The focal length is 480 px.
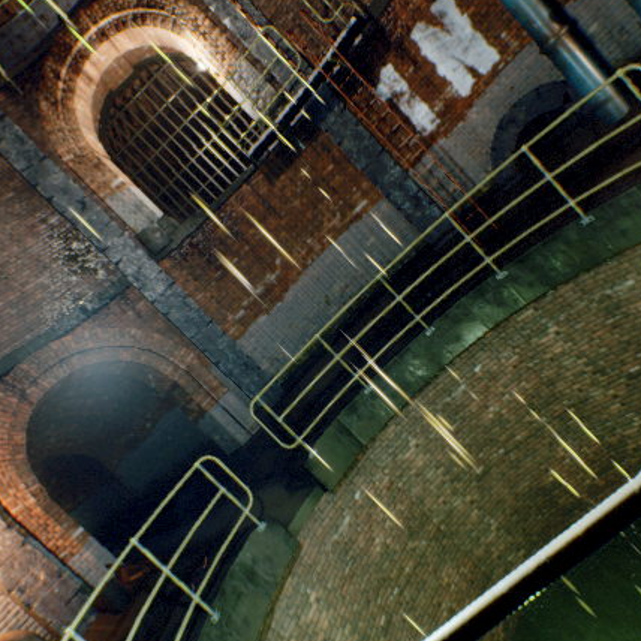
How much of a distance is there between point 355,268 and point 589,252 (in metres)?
5.60

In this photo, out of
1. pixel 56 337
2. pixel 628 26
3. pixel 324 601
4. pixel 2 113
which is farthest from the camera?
pixel 2 113

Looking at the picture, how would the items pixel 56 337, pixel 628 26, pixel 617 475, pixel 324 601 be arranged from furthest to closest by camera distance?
pixel 56 337 > pixel 617 475 > pixel 628 26 > pixel 324 601

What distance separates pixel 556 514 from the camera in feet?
28.6

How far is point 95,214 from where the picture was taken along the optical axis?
10665 mm

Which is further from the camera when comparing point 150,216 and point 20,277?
point 150,216

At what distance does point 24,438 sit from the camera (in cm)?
864

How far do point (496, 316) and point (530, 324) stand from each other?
0.65m

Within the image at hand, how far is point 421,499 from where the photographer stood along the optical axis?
27.6ft

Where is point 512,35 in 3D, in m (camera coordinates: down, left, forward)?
(-5.04, -3.42, 8.72)

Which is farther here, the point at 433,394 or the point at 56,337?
the point at 56,337

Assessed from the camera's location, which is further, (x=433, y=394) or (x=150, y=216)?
(x=150, y=216)

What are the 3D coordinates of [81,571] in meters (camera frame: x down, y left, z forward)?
(4.21, 3.99, 7.86)

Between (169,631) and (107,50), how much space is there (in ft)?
39.0

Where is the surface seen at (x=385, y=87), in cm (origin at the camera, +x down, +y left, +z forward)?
(-481, -136, 1018)

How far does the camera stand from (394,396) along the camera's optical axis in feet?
26.8

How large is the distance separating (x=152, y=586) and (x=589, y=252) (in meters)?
8.44

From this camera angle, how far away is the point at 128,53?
12998mm

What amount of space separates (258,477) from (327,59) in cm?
814

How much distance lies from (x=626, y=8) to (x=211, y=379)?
9943 millimetres

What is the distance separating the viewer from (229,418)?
10.8 metres

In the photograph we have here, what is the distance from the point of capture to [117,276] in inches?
422

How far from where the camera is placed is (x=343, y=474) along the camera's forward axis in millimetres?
8009
